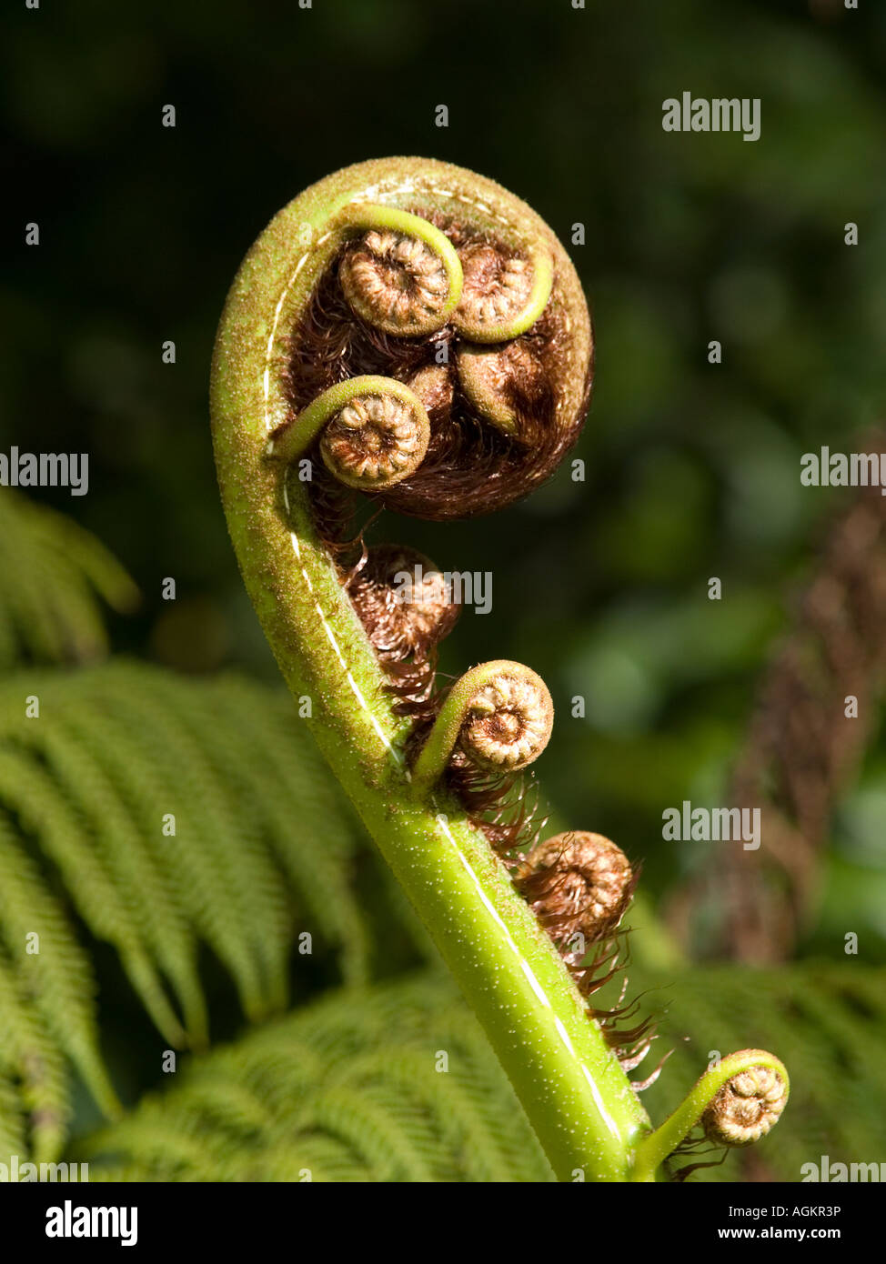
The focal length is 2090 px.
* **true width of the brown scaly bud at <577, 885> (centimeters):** 1.6
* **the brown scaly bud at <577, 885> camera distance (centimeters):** 30.0
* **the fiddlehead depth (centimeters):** 31.7
